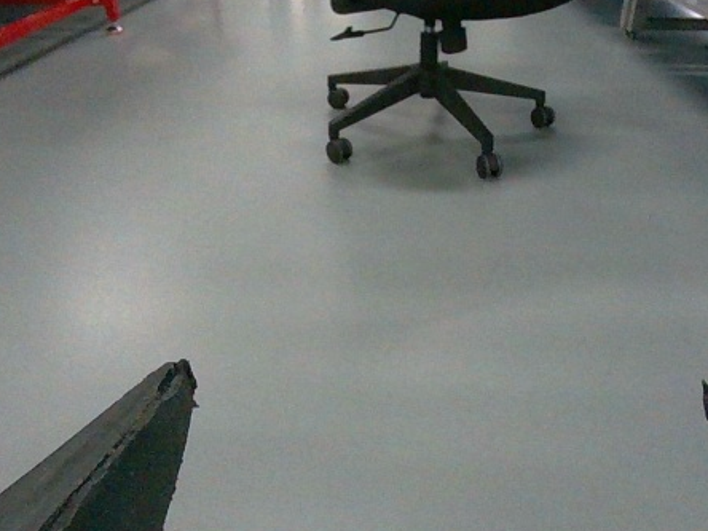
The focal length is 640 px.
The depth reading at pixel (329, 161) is 5.1 feet.
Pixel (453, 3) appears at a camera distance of 4.1 feet.
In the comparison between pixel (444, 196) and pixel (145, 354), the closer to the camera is pixel (145, 354).
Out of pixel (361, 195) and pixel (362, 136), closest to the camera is pixel (361, 195).
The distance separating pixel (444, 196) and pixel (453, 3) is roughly 1.3 feet.
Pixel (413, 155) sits 5.2 feet from the camera.
